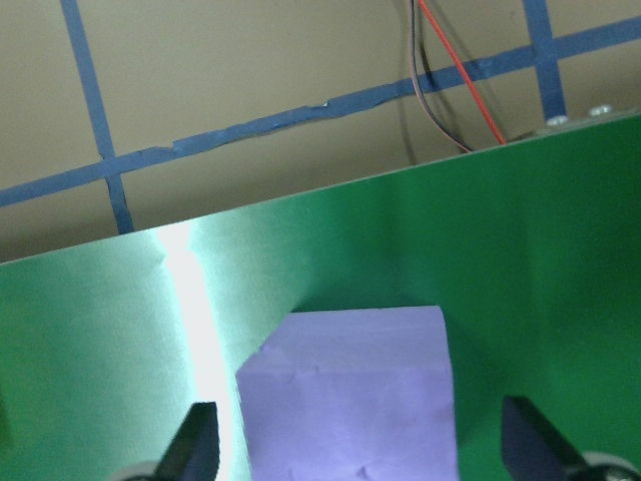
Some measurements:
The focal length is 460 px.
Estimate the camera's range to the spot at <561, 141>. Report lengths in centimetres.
15.3 cm
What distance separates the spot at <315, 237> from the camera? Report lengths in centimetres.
17.4 cm
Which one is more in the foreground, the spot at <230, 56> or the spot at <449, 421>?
the spot at <449, 421>
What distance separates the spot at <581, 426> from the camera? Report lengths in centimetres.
16.5 cm
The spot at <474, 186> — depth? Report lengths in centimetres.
16.1 cm
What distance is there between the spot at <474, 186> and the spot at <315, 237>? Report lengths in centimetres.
5.9 cm
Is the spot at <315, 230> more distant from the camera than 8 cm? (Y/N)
Y
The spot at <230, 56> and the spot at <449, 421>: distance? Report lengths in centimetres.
20.7 cm
